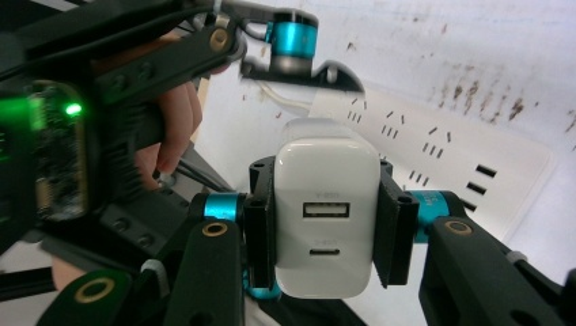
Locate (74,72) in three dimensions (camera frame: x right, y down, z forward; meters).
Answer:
(-0.077, -0.032, 0.105)

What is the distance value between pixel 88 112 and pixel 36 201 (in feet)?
0.124

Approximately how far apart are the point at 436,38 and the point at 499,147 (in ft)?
0.398

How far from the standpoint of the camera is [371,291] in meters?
0.296

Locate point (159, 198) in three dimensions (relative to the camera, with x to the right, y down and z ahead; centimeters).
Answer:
(-5.7, 1.6, 13.2)

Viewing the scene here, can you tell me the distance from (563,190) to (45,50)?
0.960 feet

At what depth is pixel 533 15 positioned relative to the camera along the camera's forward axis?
0.218 meters

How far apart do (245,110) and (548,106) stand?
0.371m

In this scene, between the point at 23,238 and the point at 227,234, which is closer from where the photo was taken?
the point at 227,234

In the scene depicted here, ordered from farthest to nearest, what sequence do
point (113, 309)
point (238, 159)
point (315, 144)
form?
point (238, 159) → point (315, 144) → point (113, 309)

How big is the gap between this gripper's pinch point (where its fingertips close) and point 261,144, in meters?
0.334

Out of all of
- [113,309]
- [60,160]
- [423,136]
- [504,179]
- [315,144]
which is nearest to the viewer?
[113,309]

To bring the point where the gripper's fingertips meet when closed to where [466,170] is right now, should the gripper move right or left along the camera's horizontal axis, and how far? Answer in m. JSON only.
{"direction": "right", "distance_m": 0.124}

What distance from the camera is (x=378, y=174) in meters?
0.085

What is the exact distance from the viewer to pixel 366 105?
0.284 metres

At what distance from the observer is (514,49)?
0.225m

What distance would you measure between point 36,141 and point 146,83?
42 millimetres

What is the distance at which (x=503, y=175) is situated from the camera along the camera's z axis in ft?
0.658

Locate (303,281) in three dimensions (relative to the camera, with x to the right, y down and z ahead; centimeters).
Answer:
(0.5, 3.7, 9.3)

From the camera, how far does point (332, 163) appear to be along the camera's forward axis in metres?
0.083

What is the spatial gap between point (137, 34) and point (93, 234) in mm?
81

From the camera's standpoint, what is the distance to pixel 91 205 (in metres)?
0.115

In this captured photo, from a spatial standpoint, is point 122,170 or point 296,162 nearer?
point 296,162

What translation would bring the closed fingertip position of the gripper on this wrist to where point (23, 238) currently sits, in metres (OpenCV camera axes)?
(-0.112, 0.023, 0.002)

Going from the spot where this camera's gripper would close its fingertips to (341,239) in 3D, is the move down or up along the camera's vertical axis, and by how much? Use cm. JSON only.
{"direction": "down", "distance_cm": 1.7}

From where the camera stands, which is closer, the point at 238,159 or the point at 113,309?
the point at 113,309

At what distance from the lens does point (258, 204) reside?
0.262 feet
